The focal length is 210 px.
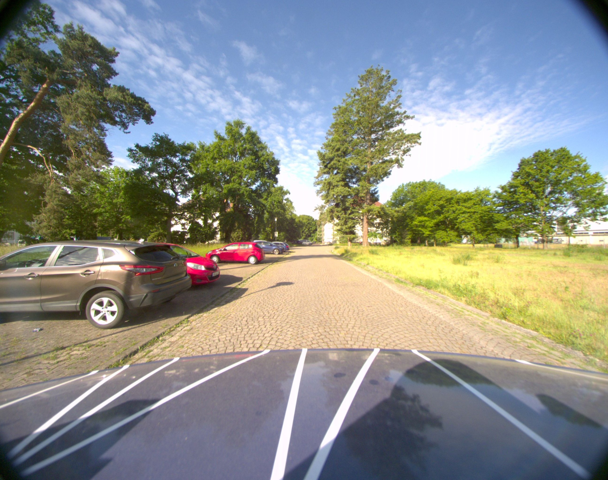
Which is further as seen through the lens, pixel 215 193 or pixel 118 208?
pixel 118 208

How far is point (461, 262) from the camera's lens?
12869 millimetres

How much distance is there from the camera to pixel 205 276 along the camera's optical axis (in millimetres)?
6848

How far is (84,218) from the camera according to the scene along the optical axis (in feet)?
139

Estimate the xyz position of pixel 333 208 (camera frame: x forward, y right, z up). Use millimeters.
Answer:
(36430, 4784, 5811)

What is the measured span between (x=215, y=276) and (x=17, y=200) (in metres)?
27.7

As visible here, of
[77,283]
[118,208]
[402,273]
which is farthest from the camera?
[118,208]

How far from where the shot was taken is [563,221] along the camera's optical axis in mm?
22943

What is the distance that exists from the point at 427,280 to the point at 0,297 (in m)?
10.00

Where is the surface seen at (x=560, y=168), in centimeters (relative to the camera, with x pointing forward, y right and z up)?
(2244, 2686, 774)

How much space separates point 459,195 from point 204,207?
137 feet

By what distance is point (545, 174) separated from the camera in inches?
866

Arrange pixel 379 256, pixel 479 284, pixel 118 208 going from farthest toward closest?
pixel 118 208 → pixel 379 256 → pixel 479 284

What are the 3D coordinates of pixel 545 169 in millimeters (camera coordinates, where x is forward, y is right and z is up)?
(22589, 25370, 7723)

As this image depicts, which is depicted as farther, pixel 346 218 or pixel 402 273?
pixel 346 218

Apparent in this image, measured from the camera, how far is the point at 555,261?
13922 mm

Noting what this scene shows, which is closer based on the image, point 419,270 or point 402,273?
point 402,273

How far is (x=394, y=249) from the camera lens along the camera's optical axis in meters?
24.1

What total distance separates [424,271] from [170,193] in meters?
31.9

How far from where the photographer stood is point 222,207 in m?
41.9

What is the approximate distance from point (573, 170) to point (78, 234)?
74.0 meters

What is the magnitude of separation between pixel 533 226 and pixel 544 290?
24.0 m

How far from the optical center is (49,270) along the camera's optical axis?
12.5 feet
